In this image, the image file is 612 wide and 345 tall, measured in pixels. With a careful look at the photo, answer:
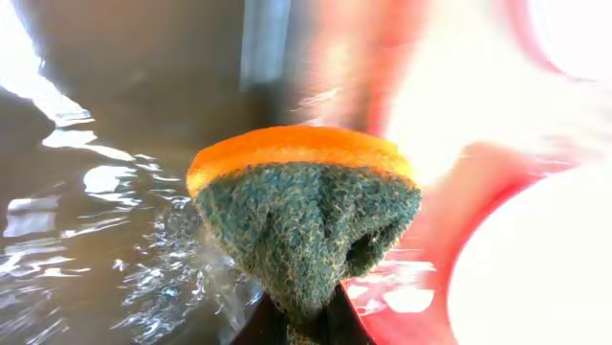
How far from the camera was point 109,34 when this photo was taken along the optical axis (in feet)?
0.398

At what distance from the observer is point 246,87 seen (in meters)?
0.145

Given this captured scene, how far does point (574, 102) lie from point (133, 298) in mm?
322

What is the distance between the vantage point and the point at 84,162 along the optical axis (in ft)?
0.422

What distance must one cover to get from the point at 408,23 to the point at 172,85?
129mm

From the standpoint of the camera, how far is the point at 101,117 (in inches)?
4.99

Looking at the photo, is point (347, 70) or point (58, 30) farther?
point (347, 70)

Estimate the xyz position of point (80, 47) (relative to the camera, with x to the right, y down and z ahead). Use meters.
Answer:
(-0.088, -0.049, 0.119)

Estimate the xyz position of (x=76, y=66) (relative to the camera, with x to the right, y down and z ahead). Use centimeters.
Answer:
(-9.0, -4.2, 12.0)

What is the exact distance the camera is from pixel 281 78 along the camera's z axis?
0.151 meters

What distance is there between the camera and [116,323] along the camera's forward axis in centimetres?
14.9

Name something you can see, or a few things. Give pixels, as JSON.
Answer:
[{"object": "orange-green sponge", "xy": [306, 200]}]

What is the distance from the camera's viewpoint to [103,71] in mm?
123

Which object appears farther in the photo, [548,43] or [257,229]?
[548,43]

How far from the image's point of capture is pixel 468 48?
0.189 metres

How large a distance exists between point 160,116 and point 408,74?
0.442ft

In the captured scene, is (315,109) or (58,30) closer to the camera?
(58,30)

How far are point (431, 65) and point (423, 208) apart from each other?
9.0 centimetres
